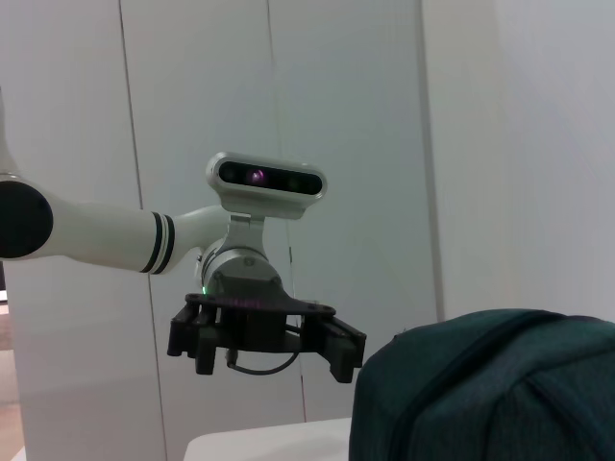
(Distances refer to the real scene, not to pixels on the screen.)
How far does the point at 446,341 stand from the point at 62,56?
3.830 feet

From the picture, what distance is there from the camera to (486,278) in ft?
3.604

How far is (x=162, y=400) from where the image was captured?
1.318 m

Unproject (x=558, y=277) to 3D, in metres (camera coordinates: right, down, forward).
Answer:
(0.358, 0.066, 0.858)

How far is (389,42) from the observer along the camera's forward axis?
4.255 feet

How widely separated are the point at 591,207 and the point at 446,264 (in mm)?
569

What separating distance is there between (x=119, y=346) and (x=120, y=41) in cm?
66.1

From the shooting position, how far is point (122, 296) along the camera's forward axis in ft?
4.228

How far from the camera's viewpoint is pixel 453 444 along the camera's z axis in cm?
29.3

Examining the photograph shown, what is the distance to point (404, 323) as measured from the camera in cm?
134.5

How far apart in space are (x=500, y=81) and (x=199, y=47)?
0.656 m

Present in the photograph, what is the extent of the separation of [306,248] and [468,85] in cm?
49.8

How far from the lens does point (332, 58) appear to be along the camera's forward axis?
1294 millimetres

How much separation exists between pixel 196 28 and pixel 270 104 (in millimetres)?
223

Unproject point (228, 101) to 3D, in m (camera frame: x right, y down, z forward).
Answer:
(-0.189, -0.289, 1.285)

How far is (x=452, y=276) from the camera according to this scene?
127.9 cm

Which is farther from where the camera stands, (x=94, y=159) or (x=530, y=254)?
(x=94, y=159)

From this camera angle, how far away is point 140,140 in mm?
1273

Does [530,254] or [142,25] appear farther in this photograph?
[142,25]

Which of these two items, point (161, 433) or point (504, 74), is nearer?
point (504, 74)

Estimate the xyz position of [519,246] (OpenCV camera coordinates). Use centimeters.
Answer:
(33.5, 2.3, 95.5)
